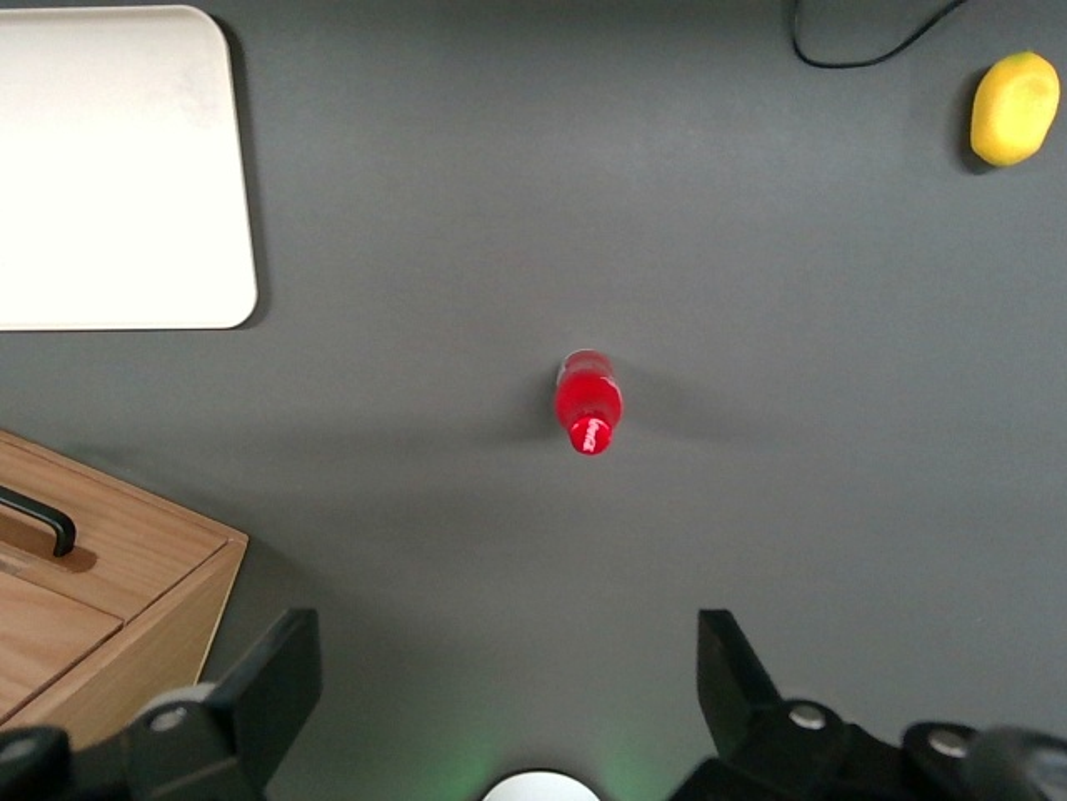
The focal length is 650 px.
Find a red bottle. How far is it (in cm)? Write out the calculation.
Position in the image: (587, 403)
Opposite edges: (554, 403), (622, 403)
Apparent size = 622 - 554 = 68 px
True size ≈ 5.1 cm
Distance = focal length * true size / apparent size = 650 * 5.1 / 68 = 48.7 cm
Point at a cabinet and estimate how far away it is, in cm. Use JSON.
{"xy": [115, 583], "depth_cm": 52.2}
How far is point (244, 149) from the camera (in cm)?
56.6
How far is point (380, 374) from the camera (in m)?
0.613
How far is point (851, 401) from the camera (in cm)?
60.5
